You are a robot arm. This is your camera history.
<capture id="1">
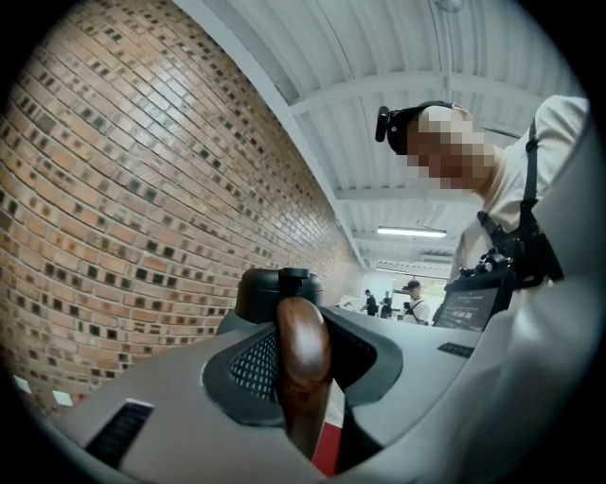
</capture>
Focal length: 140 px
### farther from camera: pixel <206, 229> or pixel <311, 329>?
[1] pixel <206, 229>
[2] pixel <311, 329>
[1]

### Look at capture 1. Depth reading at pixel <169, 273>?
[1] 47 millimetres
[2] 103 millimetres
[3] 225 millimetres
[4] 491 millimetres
[4]

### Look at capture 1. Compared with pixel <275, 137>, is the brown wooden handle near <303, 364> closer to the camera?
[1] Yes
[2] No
[1]

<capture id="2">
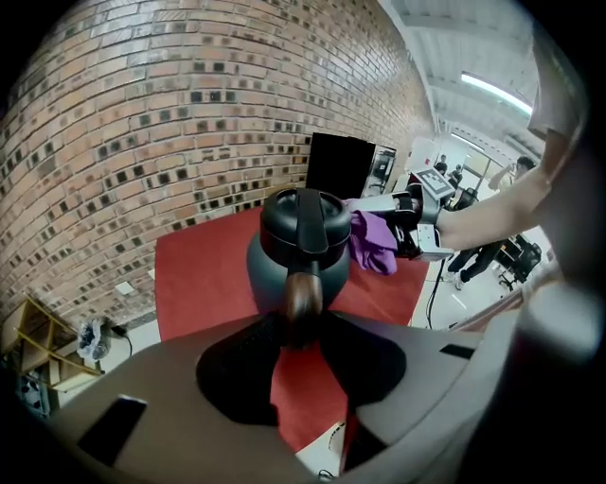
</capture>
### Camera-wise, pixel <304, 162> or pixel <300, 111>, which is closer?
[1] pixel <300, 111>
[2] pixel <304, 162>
[1]

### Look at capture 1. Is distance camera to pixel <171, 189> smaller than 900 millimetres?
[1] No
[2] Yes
[2]

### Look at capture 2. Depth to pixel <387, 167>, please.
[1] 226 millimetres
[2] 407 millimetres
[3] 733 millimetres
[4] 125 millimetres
[3]

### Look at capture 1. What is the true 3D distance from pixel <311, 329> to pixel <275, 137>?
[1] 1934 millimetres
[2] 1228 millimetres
[2]

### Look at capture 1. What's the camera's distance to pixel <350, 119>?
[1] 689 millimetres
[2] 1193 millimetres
[2]

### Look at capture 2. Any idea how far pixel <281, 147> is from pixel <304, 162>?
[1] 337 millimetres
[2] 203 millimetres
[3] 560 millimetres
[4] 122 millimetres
[2]

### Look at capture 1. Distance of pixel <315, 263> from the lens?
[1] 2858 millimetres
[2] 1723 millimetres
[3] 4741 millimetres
[2]

